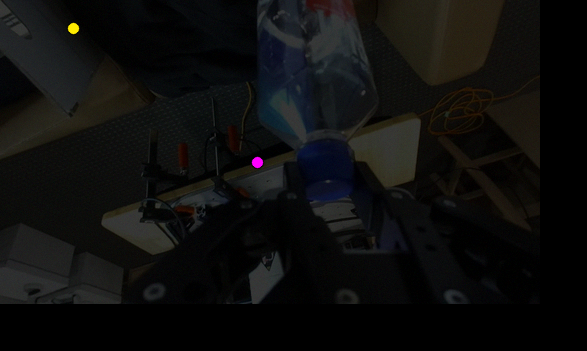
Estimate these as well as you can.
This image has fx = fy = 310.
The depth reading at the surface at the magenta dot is 0.630 meters.
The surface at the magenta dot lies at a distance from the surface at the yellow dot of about 0.423 meters.
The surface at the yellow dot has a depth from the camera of 0.571 meters.
